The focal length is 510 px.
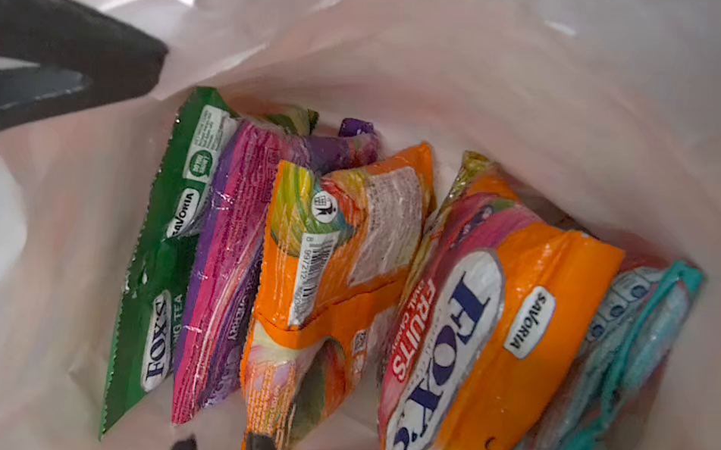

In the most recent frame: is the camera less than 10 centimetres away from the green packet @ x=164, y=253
No.

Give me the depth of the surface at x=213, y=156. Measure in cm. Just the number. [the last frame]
18.7

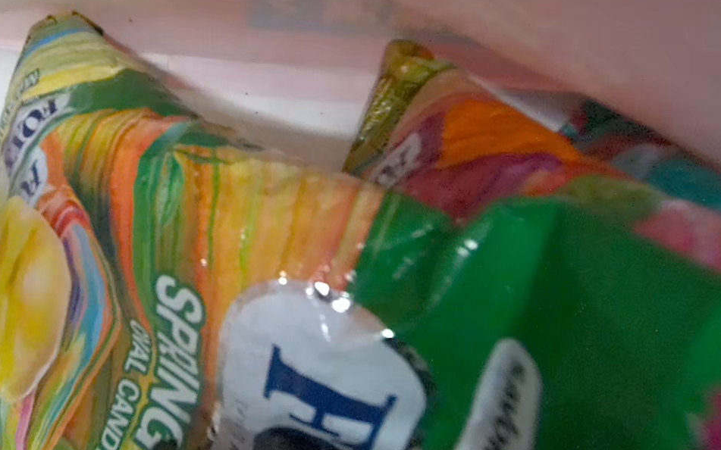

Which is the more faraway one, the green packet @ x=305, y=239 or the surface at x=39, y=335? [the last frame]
surface at x=39, y=335

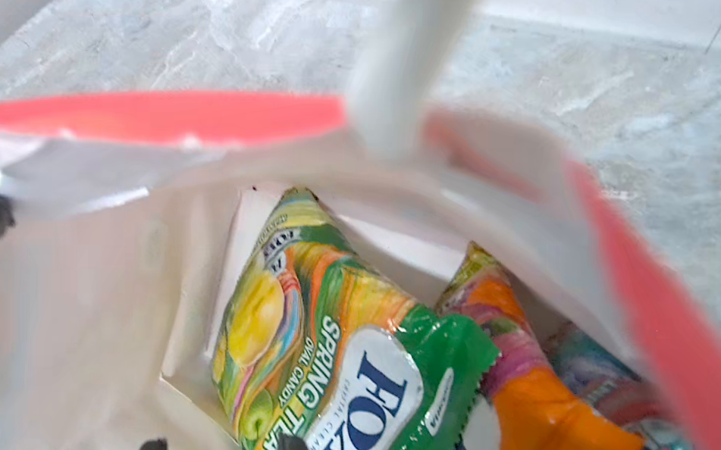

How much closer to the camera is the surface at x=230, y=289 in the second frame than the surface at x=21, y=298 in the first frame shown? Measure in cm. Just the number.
4.9

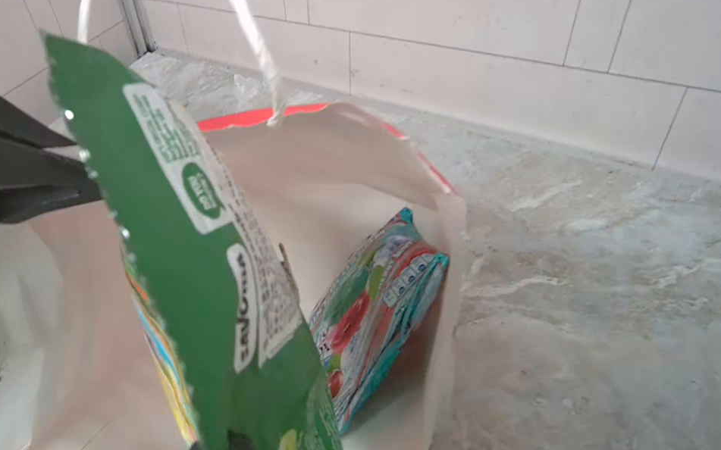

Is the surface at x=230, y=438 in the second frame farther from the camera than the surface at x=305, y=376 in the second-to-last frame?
No.

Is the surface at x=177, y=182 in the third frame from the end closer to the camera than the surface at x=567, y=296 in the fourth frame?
Yes.

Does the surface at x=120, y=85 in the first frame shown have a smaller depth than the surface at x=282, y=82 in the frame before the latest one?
Yes.

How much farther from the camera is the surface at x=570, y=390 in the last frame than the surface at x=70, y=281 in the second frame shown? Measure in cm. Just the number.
31.7

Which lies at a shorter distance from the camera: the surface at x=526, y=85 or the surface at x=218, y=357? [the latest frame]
surface at x=218, y=357

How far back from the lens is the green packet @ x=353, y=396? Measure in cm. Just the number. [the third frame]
20.6

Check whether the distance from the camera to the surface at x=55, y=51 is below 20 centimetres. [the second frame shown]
Yes.

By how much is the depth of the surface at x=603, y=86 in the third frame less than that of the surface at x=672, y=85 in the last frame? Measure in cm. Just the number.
7.4

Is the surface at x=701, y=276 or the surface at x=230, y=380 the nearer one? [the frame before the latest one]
surface at x=230, y=380

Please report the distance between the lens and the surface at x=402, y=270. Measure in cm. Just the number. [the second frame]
8.5

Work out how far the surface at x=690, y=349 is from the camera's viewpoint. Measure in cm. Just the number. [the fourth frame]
45.0

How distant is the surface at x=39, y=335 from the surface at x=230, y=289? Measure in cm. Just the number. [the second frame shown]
6.2

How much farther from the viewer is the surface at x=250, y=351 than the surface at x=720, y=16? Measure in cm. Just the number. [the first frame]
12.1

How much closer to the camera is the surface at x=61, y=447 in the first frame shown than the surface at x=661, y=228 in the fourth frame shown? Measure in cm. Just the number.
34.7

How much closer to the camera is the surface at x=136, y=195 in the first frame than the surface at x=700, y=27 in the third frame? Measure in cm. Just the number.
33.9

